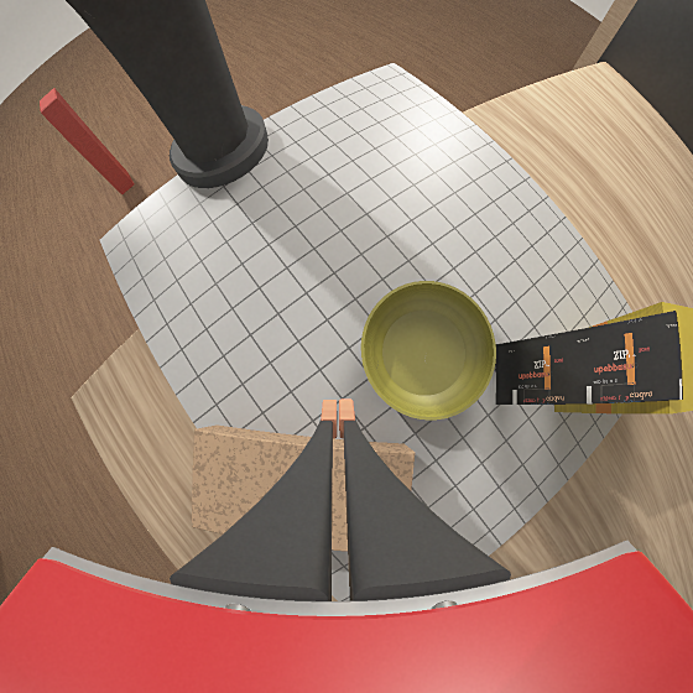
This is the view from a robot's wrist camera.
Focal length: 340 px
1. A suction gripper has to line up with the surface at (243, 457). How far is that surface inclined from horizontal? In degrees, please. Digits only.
0
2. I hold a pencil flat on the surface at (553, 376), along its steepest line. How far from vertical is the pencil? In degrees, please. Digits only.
24
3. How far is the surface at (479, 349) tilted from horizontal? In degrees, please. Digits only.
50
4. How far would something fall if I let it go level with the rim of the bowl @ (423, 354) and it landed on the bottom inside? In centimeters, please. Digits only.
1.9
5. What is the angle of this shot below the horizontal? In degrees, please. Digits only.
81
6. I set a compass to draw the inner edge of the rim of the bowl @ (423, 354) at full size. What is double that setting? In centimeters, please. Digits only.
8.5
